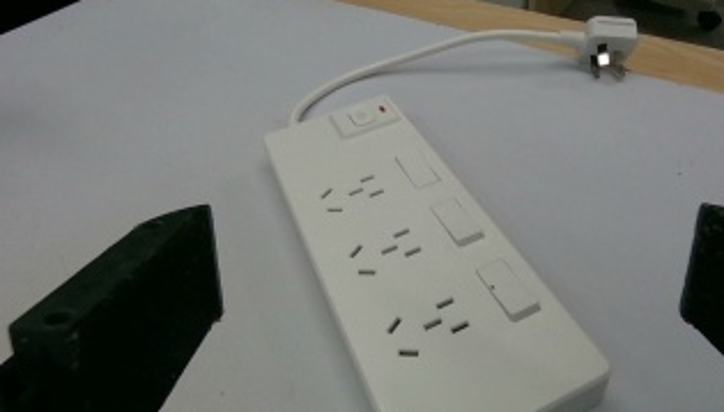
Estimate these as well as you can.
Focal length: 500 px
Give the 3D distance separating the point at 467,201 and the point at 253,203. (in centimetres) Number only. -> 13.1
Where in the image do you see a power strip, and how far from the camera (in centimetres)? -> 435,258, 22.5 cm
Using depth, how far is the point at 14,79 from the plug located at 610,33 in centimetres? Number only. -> 49.8
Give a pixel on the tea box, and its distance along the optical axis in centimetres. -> not in view
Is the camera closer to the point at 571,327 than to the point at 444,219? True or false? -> true
